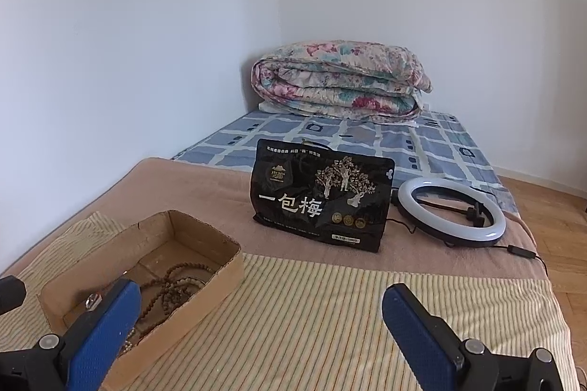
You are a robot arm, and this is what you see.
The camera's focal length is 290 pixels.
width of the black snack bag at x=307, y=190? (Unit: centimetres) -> 15 centimetres
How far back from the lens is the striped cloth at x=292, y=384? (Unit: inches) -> 10 inches
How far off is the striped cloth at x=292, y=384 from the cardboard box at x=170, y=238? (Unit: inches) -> 12 inches
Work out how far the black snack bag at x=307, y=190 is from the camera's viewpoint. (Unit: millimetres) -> 474 millimetres
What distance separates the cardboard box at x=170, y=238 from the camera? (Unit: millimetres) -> 479 millimetres
